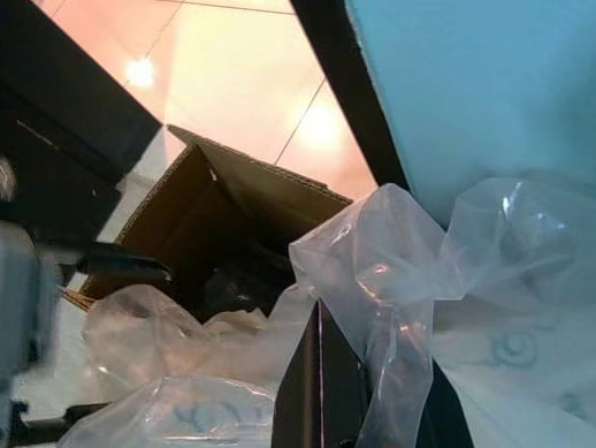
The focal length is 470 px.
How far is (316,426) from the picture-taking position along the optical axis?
7.0 cm

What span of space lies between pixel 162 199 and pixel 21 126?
1.849ft

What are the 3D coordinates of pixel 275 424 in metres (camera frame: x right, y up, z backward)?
(-0.004, -0.032, -0.074)

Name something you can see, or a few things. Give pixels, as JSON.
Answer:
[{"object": "brown cardboard box", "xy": [221, 209]}]

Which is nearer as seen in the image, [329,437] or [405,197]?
[329,437]

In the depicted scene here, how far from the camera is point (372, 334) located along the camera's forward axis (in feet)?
0.287

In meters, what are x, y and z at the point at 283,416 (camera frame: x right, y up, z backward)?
(-0.002, -0.031, -0.074)

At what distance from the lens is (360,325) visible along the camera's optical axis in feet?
0.298

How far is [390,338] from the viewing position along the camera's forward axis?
84 mm

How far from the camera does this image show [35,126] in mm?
997

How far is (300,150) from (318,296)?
3.310 feet

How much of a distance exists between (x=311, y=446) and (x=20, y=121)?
3.555 ft

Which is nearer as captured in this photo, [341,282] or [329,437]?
[329,437]

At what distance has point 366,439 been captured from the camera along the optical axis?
0.071 meters

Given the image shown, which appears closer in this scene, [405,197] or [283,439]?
[283,439]

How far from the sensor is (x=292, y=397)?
0.076m

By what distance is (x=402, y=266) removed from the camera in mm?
105
